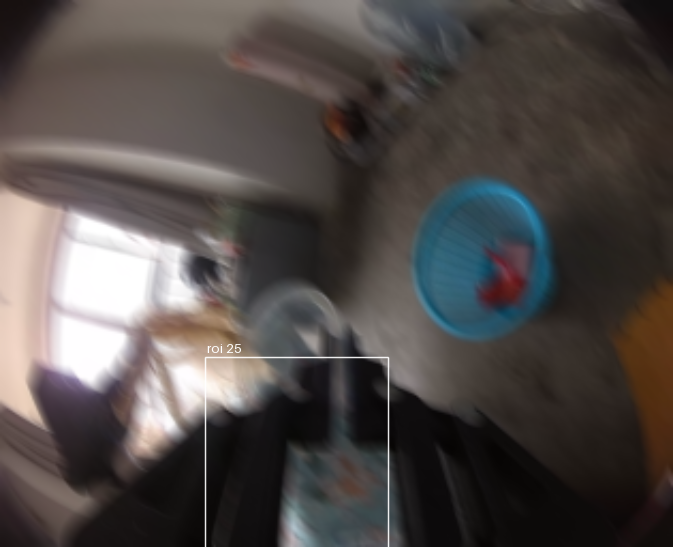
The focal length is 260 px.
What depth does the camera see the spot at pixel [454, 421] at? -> 62mm
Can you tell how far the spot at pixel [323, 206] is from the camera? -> 1365mm
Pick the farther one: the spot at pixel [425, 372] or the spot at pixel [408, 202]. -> the spot at pixel [408, 202]
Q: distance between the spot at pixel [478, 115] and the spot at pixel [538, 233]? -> 563mm
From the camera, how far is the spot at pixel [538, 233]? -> 279mm
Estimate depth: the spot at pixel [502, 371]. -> 473mm
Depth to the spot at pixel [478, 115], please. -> 602mm
